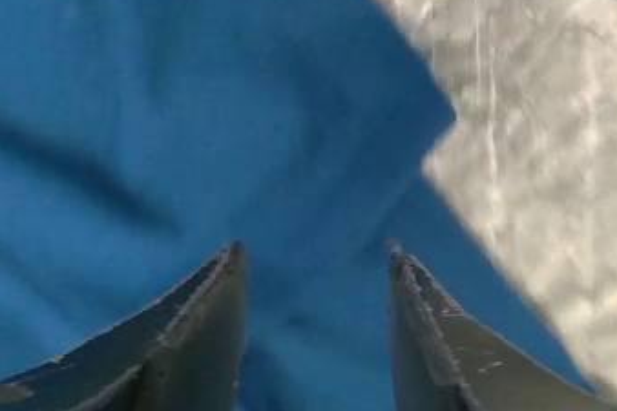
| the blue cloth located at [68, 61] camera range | 207 mm. |
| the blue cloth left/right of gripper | Left. |
